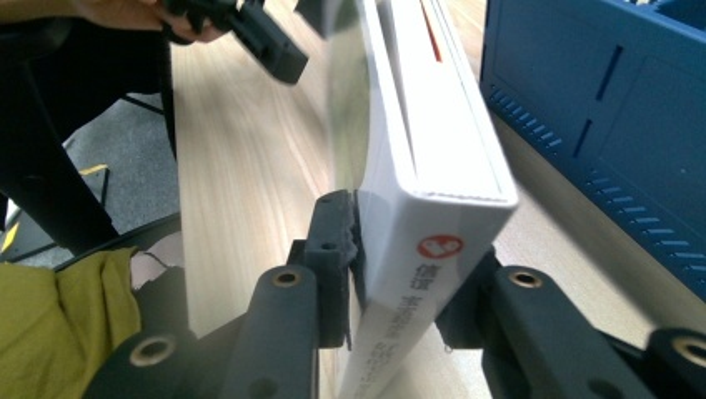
Operator: Is it the surface at <208, 108> or the surface at <367, 356> that's closer to the camera?
Robot: surface at <367, 356>
Operator: Need depth of the surface at <95, 321> from the camera. I need it in centimetres. Digits only.
Robot: 24.4
Operator: Give the 3D distance separating the surface at <490, 293> and the surface at <367, 356>. I need it in centimetres. Digits only.
Robot: 3.5
Operator: Estimate the real-world distance between the surface at <95, 321> and the surface at <34, 326>. I need it in centimetres. Digits only.
Robot: 3.2
Operator: How far from the surface at <208, 108> is the surface at <115, 143> in centimetres? Digits only.
Robot: 158.5
Operator: Along the viewing direction, how far away is the surface at <490, 293> in centimetres? Digits only.
Robot: 7.1
Operator: please estimate depth for the surface at <115, 143>
I need it in centimetres. Digits only.
Robot: 158.3
Operator: Would you say the surface at <497, 250> or the surface at <34, 326> is farther from the camera?
Robot: surface at <34, 326>
